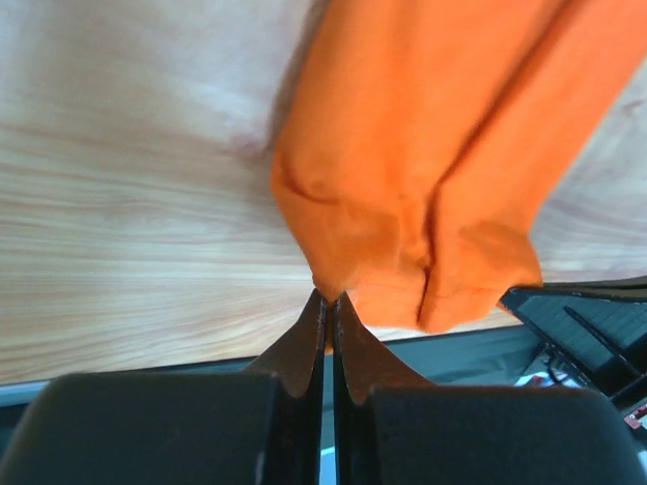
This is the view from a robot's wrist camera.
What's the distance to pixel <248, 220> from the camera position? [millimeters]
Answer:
168 millimeters
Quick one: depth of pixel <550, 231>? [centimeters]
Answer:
30.8 centimeters
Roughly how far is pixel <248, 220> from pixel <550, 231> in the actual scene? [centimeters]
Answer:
25.0 centimeters
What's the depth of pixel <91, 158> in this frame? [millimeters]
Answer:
126 millimeters
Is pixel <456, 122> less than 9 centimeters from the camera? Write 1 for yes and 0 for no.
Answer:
0
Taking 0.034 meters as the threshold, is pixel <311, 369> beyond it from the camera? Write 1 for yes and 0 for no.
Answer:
1
